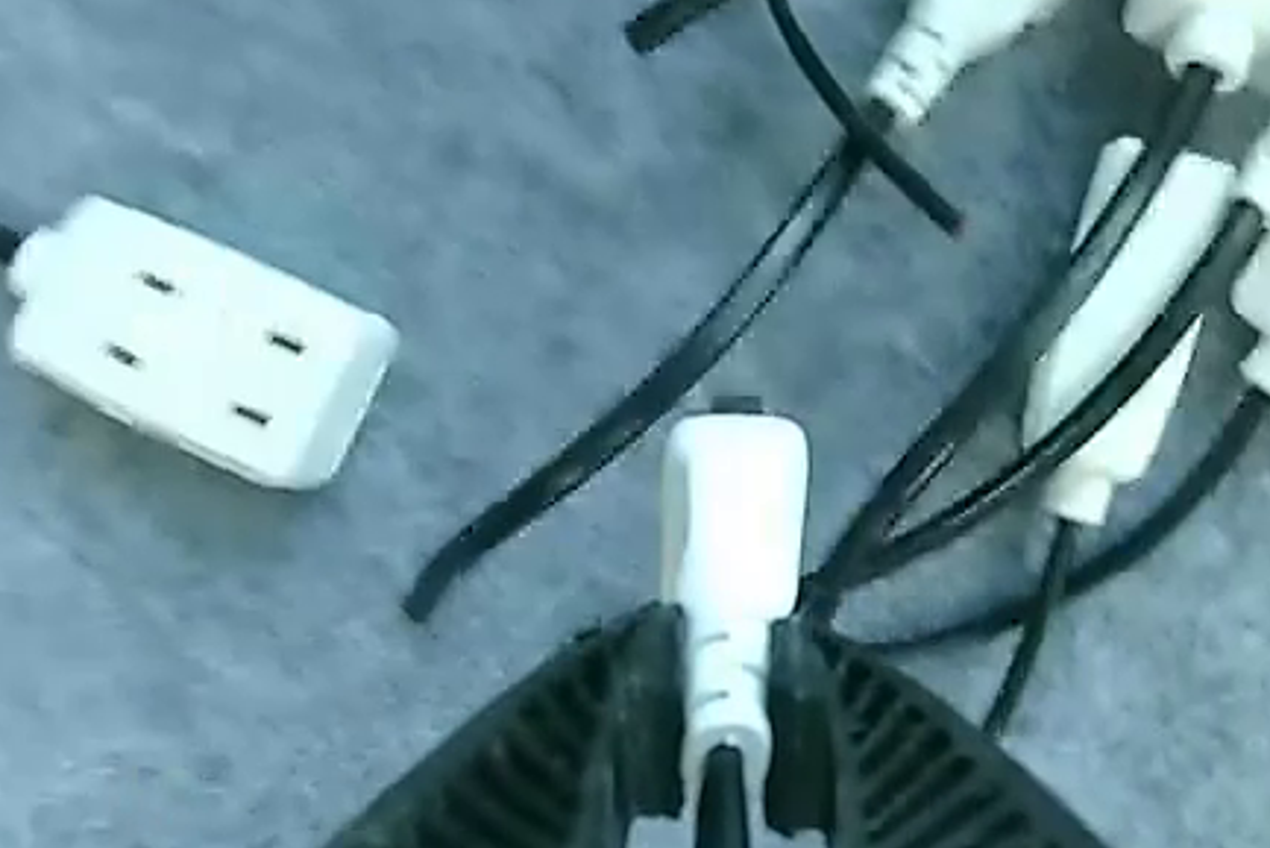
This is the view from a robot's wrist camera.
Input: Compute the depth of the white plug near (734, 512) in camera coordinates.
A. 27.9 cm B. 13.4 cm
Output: B
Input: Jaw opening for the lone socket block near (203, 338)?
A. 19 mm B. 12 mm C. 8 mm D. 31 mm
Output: D
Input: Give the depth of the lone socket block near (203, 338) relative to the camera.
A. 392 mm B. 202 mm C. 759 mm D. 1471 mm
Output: B
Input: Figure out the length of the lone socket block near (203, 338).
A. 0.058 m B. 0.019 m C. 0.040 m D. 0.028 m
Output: A
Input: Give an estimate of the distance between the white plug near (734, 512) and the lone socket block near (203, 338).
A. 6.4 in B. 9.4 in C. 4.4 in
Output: C
